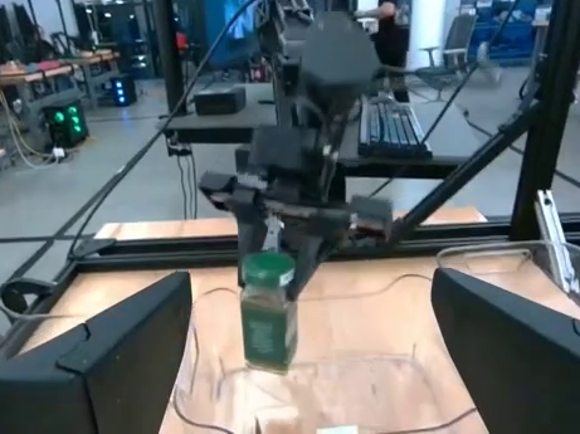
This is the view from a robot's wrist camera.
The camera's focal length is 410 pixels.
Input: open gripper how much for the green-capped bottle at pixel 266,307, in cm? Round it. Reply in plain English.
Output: In reality, the green-capped bottle at pixel 266,307 is 5 centimeters wide.
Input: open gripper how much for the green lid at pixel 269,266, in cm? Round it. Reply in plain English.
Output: In reality, the green lid at pixel 269,266 is 4 centimeters wide.
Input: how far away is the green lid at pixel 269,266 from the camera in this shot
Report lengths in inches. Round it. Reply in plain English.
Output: The distance between the lens and the green lid at pixel 269,266 is 13 inches.
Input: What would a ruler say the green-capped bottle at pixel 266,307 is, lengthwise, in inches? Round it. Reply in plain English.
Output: Tip to tip, the green-capped bottle at pixel 266,307 measures about 4 inches.
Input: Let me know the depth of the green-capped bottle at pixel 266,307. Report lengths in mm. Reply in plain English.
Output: The distance from the camera to the green-capped bottle at pixel 266,307 is 334 millimeters.
